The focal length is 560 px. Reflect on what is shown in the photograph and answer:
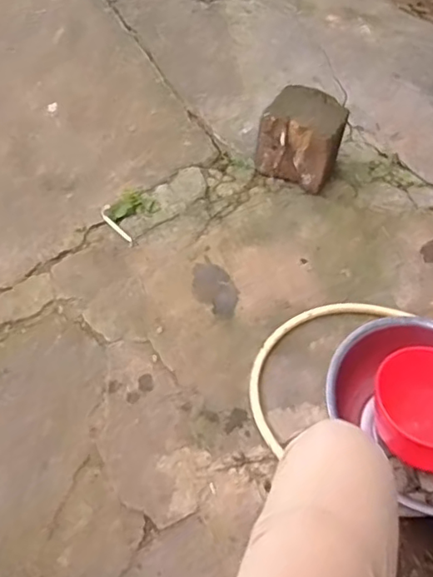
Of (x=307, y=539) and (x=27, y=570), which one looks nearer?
(x=307, y=539)

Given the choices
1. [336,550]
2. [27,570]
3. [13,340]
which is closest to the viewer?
[336,550]

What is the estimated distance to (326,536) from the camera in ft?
1.538

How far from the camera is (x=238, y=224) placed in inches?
54.33

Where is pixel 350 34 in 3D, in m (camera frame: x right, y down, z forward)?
(0.500, -0.950, 1.938)

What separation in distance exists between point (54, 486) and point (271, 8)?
182.5 centimetres

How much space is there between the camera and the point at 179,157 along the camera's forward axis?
150.2cm

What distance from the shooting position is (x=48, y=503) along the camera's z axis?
1017 mm

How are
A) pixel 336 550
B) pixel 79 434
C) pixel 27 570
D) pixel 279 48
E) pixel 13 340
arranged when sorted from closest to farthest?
1. pixel 336 550
2. pixel 27 570
3. pixel 79 434
4. pixel 13 340
5. pixel 279 48

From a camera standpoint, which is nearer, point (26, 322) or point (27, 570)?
point (27, 570)

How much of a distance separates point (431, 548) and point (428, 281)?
22.32 inches

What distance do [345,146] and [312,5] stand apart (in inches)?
36.11

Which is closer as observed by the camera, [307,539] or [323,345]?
[307,539]

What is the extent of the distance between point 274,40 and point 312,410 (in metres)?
1.391

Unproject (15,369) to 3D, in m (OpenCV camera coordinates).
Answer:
(-0.389, 0.148, 1.169)

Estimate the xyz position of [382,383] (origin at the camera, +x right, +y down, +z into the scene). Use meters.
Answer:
(0.321, 0.177, 1.093)

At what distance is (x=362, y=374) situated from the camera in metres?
1.107

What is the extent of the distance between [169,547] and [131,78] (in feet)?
4.278

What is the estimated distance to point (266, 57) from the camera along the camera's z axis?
1843 mm

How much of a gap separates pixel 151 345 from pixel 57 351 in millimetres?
185

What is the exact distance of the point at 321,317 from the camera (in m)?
1.217

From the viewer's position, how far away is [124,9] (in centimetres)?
193.8

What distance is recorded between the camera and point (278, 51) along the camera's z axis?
6.104 feet
